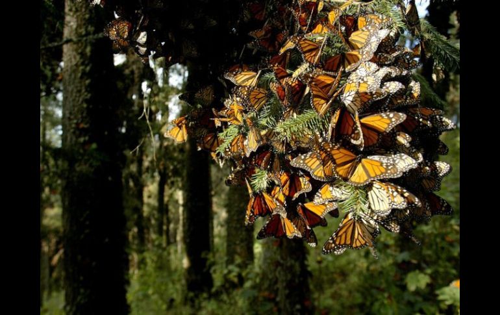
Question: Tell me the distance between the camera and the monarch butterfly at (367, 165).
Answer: The depth is 450 mm.

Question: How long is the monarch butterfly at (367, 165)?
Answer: Approximately 90 mm.

